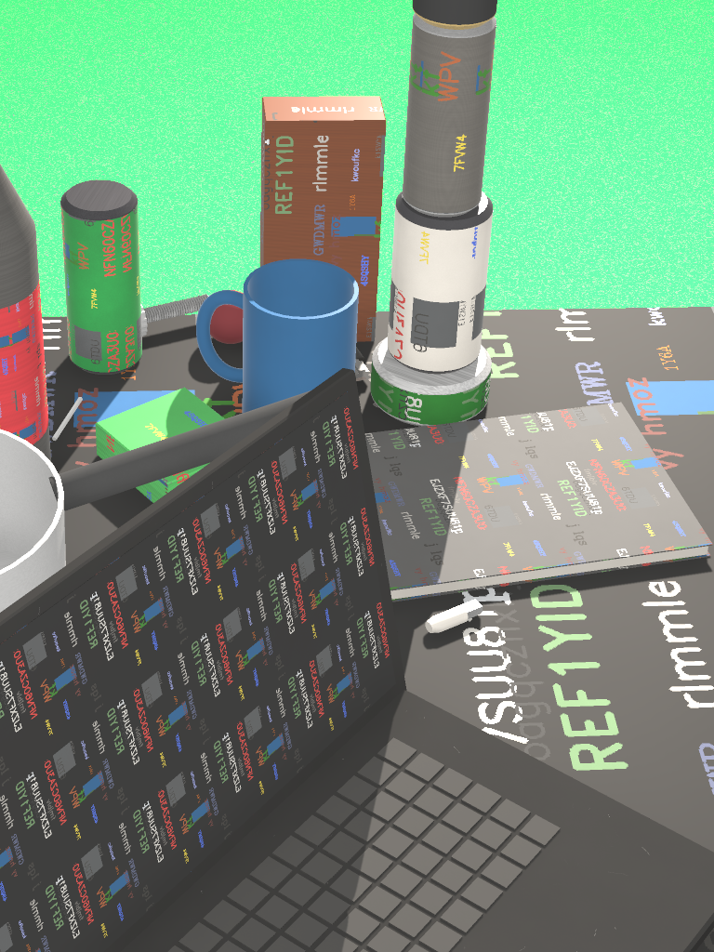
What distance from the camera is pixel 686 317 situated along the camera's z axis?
4.982 ft

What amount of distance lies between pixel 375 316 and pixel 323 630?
43.4 centimetres

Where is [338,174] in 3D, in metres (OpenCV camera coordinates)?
(-0.013, -0.212, 1.386)

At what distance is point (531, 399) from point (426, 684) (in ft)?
1.04

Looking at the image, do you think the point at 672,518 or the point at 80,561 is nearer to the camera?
the point at 80,561

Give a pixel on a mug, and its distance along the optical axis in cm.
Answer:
(285, 340), 130.8 cm

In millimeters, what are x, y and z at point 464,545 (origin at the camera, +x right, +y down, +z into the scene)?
(69, 44, 1266)

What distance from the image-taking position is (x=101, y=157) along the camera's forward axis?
362.8cm

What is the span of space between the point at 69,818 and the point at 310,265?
53.0cm

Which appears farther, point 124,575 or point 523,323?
point 523,323

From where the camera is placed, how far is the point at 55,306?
126.48 inches

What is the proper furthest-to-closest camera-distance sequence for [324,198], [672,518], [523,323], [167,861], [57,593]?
[523,323], [324,198], [672,518], [167,861], [57,593]

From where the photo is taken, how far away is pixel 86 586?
0.92 meters

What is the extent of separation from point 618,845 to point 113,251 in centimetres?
55.7

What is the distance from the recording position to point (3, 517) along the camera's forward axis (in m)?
1.24

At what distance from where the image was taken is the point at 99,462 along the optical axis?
3.847ft

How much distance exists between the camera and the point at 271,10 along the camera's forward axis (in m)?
4.18

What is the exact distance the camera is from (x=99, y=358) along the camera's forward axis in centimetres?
141.0
